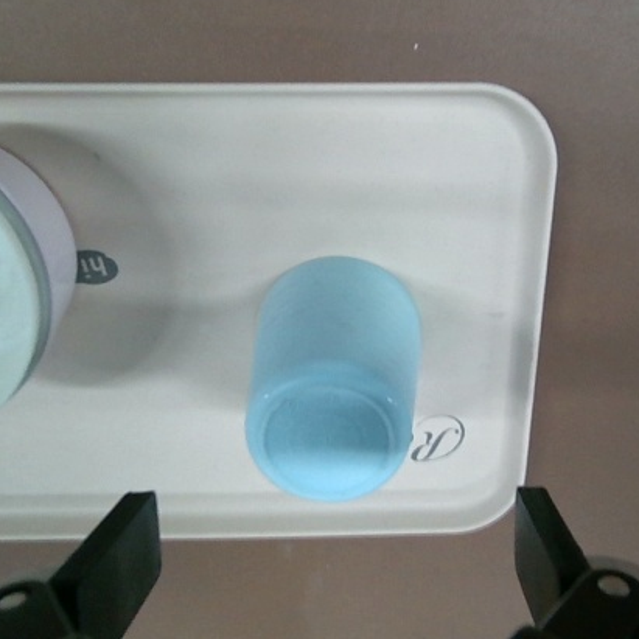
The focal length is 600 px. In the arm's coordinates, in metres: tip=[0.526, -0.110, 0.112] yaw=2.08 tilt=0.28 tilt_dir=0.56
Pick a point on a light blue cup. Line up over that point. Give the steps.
Light blue cup: at (336, 359)
Spot straight below the gripper: (344, 423)
Offset right in the picture ≈ -0.002 m
Offset up in the picture ≈ 0.018 m
Picture right, in the arm's axes = (cos(yaw), sin(yaw)) = (cos(2.08), sin(2.08)) = (-0.487, 0.873)
Picture up, in the arm's axes = (-sin(yaw), cos(yaw)) = (-0.873, -0.487)
Move = offset right × picture right + offset up × picture up = -0.002 × (-0.487, 0.873) + 0.018 × (-0.873, -0.487) = (-0.015, -0.011) m
Goal = tip + move = (0.526, -0.110) + (-0.015, -0.011) = (0.511, -0.121) m
Length of the move = √((-0.015)² + (-0.011)²) = 0.019 m
Lined up before moving (within 0.02 m)? 0.019 < 0.02, so yes
